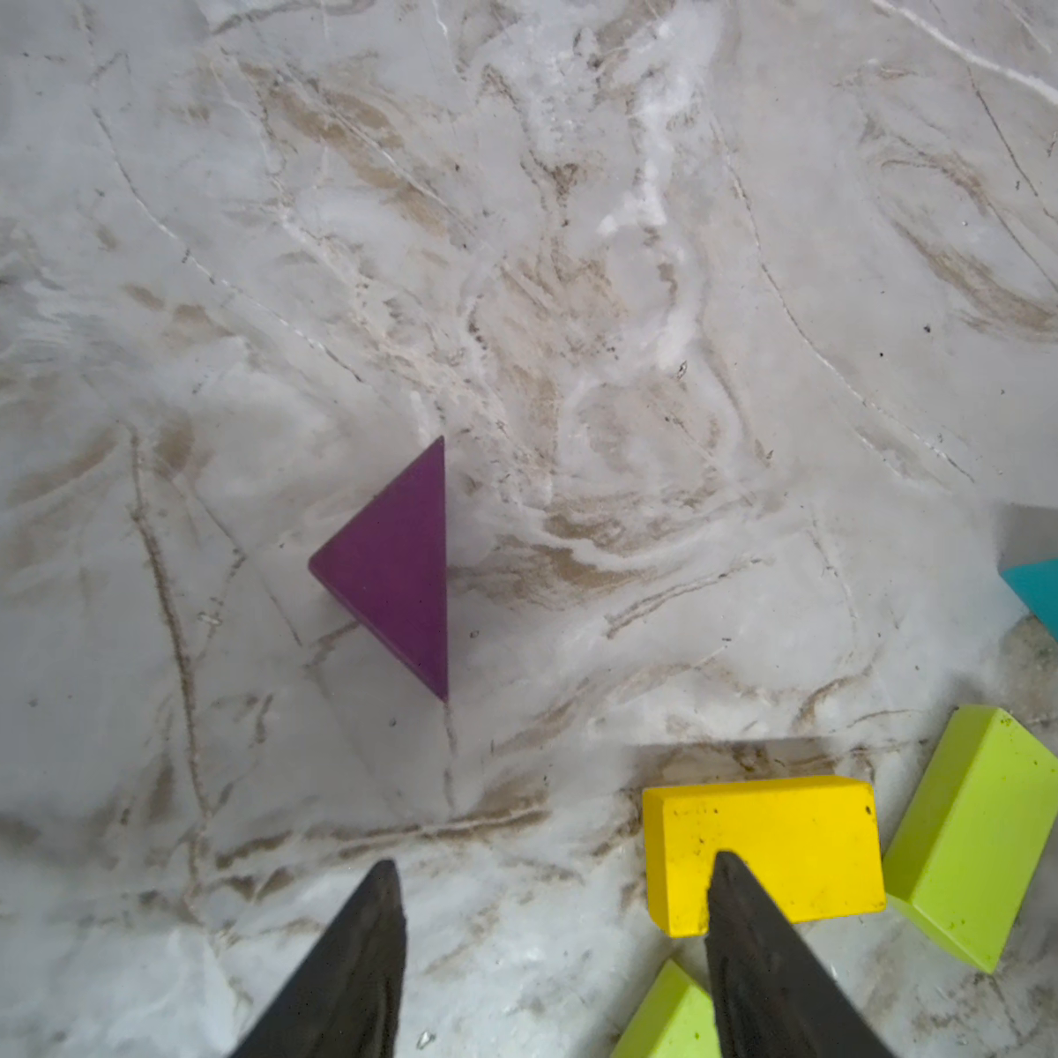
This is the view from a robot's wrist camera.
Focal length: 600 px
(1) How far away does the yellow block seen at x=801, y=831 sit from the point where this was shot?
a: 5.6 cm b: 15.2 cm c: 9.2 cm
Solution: b
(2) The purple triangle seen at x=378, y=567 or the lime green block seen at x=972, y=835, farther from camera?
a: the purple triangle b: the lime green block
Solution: b
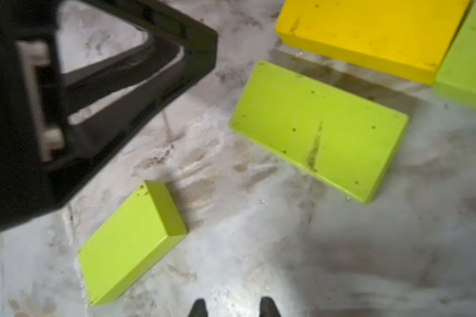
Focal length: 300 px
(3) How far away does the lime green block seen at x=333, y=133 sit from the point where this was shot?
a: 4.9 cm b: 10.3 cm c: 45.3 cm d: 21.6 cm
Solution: b
